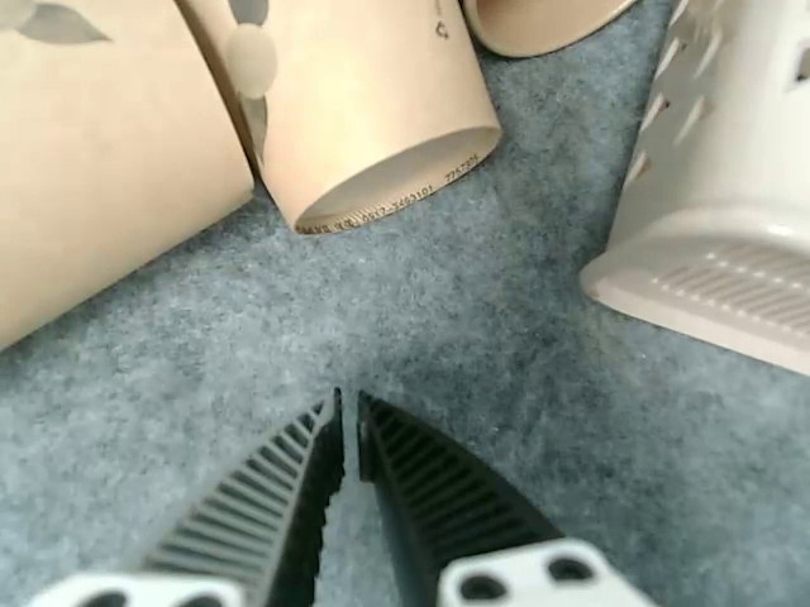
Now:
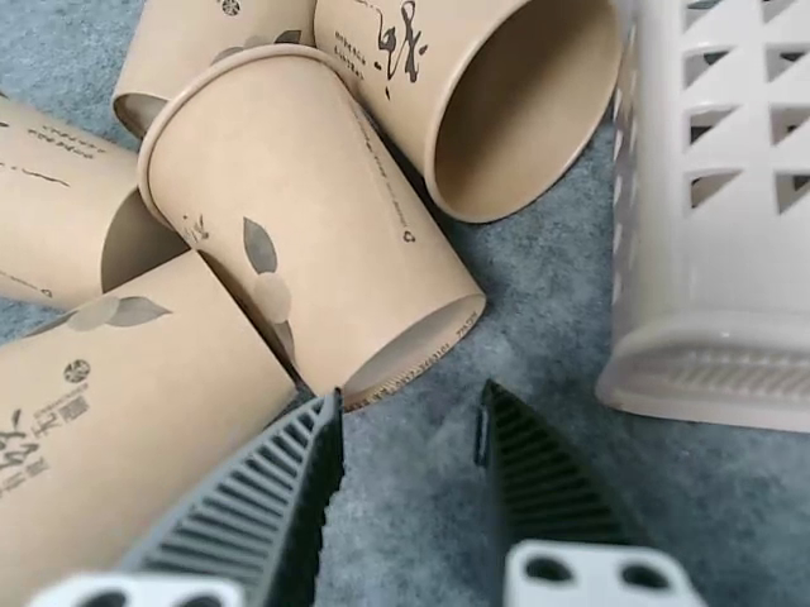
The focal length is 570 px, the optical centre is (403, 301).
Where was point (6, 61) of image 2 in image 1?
out of view
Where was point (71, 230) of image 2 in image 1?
out of view
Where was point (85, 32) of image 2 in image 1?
out of view
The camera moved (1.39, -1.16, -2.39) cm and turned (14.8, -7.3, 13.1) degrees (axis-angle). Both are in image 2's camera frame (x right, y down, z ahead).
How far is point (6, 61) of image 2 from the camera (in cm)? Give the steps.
Match in image 1: out of view, so can't triangulate
Depth ~ 26.9 cm
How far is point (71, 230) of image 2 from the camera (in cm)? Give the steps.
Match in image 1: out of view, so can't triangulate
Depth ~ 15.6 cm
